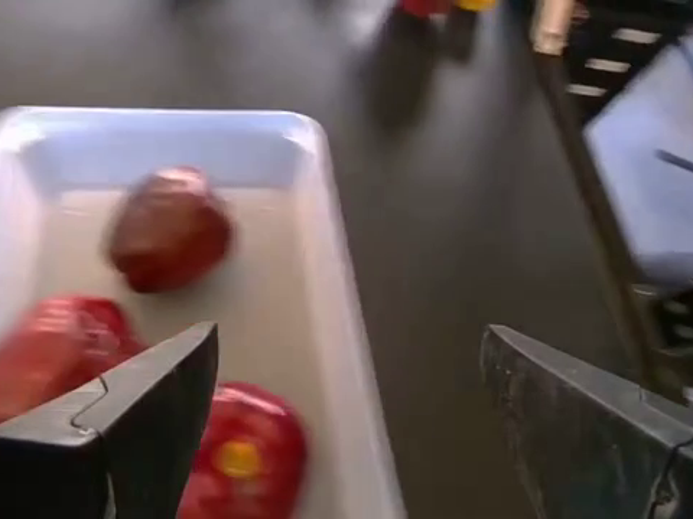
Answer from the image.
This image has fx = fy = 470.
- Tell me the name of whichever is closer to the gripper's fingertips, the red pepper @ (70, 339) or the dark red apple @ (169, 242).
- the red pepper
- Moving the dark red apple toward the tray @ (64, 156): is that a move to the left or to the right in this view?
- left
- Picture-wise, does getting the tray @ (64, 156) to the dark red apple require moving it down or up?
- down
